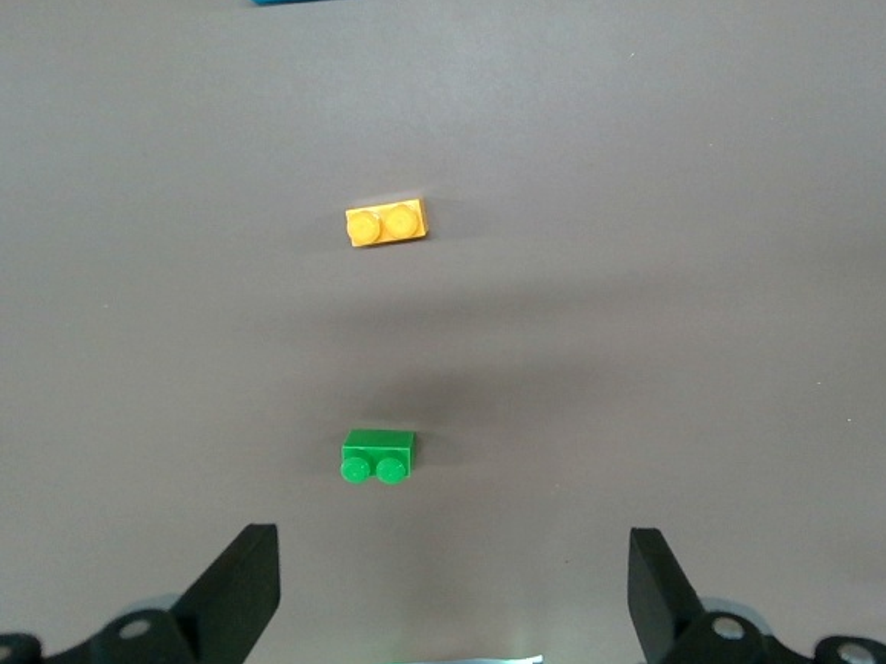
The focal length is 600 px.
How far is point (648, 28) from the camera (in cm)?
49.6
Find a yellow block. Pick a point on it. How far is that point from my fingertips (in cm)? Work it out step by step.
Where the fingertips would meet: pixel (457, 539), depth ≈ 16.4 cm
Yellow block: pixel (400, 221), depth ≈ 48.7 cm
Ahead = object depth - fingertip depth = 48.7 - 16.4 = 32.3 cm
Right of the fingertips ≈ -6.7 cm
Down from the fingertips ≈ -14.0 cm
Straight-line distance = √(ahead² + right² + down²) = √(32.3² + (-6.7)² + (-14.0)²) = 35.8 cm
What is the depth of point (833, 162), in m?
0.529
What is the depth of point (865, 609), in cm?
64.7
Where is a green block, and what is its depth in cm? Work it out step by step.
Pixel: (378, 453)
Edges: (342, 457), (413, 457)
Size in pixels = 413 - 342 = 71 px
True size ≈ 6.4 cm
Depth = focal length · true size / size in pixels = 600 · 6.4 / 71 = 54.1 cm
